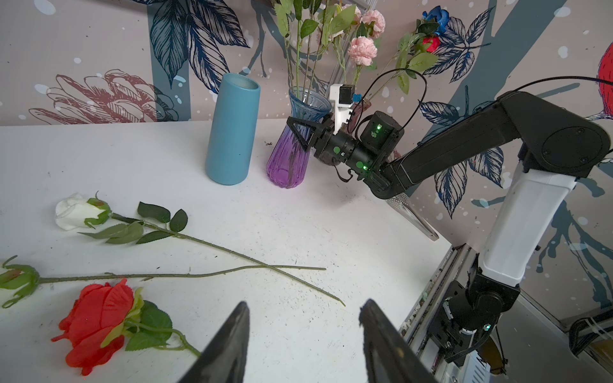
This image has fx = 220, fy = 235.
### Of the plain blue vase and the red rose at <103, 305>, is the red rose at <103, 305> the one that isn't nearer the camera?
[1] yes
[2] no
2

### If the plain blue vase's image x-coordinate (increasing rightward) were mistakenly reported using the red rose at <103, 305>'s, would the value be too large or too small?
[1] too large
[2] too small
2

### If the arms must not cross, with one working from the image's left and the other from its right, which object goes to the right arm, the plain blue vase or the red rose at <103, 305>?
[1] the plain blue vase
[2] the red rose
1

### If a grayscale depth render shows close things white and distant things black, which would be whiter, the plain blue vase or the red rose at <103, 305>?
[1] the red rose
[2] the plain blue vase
1

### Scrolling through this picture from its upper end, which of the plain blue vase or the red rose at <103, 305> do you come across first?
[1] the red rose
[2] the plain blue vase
2

